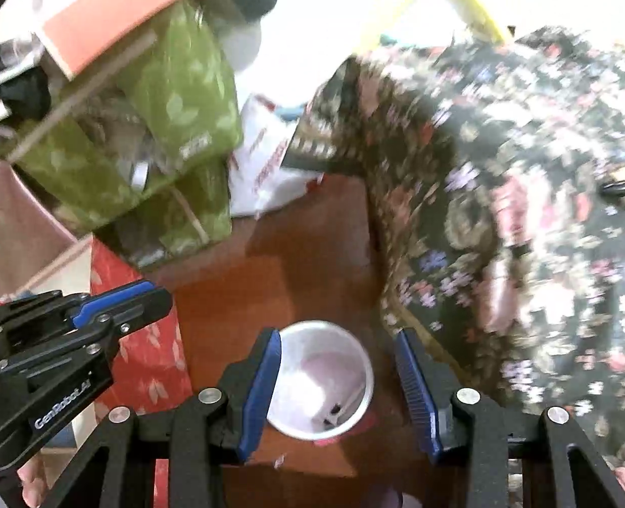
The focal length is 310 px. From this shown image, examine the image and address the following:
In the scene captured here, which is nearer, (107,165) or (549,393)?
(549,393)

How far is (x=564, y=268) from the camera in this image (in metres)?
0.173

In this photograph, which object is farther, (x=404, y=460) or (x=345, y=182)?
(x=345, y=182)

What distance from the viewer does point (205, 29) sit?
1.610 ft

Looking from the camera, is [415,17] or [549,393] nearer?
[549,393]

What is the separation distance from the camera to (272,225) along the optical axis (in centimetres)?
85.4

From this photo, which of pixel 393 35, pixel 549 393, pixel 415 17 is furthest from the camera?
pixel 415 17

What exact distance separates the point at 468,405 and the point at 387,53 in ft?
1.282

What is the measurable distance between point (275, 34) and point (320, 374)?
91.6cm

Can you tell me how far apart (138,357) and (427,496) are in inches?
24.90

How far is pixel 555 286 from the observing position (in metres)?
0.173

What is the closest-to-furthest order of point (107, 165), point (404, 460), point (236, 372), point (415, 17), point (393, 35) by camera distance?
1. point (236, 372)
2. point (107, 165)
3. point (404, 460)
4. point (393, 35)
5. point (415, 17)

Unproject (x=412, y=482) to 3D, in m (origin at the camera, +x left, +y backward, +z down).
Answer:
(-0.190, -0.474, 0.456)

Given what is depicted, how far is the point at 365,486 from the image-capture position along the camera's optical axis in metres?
0.493

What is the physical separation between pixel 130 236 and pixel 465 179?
82.4 centimetres

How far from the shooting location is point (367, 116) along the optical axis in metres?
0.348

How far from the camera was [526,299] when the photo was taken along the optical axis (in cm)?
18.1

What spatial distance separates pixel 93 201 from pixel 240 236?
0.428 m

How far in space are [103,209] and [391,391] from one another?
70.0 cm

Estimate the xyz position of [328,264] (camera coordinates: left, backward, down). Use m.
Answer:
(-0.038, -0.761, 0.026)

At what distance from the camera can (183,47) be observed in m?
0.359

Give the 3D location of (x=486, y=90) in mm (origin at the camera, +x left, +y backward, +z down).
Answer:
(-180, -260, -175)

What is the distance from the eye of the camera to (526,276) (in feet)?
0.597
